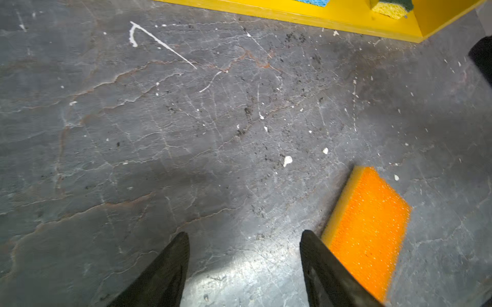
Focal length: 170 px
Prompt: Suppose the image is rotated 180 degrees. Which of the rectangular orange foam sponge at [362, 236] or the wavy sponge at [397, 11] would end up nearer the top edge?
Options: the rectangular orange foam sponge | the wavy sponge
Response: the rectangular orange foam sponge

Prompt: Is the pixel column number of the wavy sponge at [397, 11] lower than that of the image's centre column?
Options: yes | no
Response: no

Prompt: On which side should I place a label so it sits over the rectangular orange foam sponge at [362, 236], left or right?
Options: right | left
Response: right

Prompt: From the camera's view, which side of the gripper, right or left, is opposite the side the wavy sponge at [397, 11] is on?
Options: right | left
Response: left

